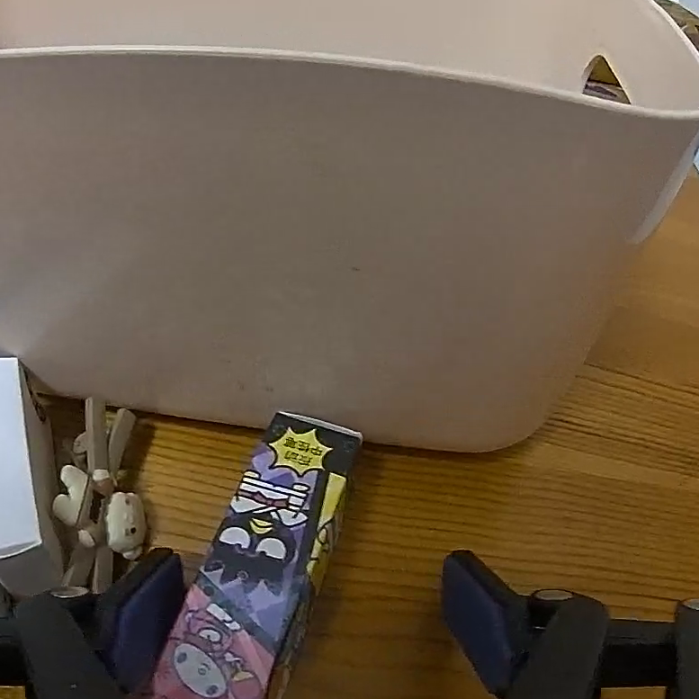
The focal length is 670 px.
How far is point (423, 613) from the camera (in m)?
0.17
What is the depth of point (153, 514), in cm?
17.8
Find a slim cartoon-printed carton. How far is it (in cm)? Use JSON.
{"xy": [215, 691], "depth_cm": 11.4}
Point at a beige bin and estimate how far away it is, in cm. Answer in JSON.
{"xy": [225, 159], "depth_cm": 11.2}
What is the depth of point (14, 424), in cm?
15.6
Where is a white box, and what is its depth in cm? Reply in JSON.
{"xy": [14, 472], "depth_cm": 14.7}
